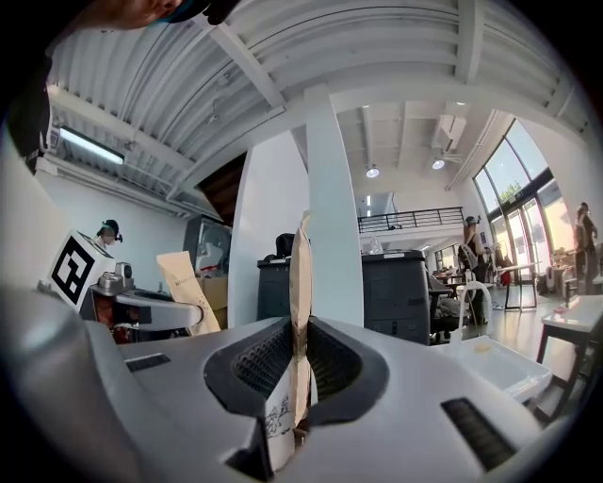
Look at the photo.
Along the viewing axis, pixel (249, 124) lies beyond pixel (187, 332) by 104.9 cm.
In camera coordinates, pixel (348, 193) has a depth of 59.8 cm.
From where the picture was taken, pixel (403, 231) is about 540.9 cm away.
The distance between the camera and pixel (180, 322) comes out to 12.2 cm.
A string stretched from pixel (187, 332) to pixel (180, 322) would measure 2.1 cm.
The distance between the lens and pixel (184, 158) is 153.2 cm.
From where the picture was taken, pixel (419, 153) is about 414.9 cm away.
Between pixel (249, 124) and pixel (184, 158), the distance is 123.0 cm.
